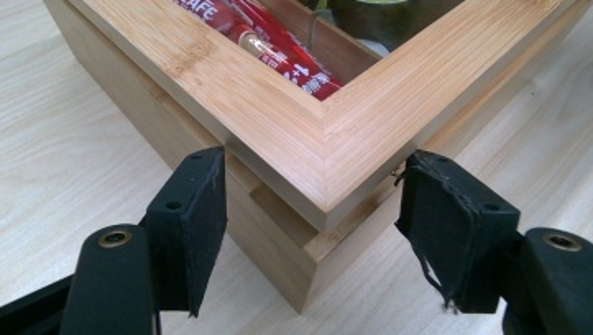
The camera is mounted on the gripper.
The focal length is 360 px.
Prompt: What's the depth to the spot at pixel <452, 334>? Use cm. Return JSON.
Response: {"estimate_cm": 16.3}

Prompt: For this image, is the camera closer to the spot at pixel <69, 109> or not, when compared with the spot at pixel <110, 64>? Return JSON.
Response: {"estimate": false}

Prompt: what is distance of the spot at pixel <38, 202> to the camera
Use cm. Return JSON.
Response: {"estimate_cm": 18.5}

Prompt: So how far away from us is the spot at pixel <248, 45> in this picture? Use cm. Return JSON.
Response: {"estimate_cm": 14.3}

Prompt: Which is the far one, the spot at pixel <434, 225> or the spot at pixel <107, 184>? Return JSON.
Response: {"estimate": "spot at pixel <107, 184>"}

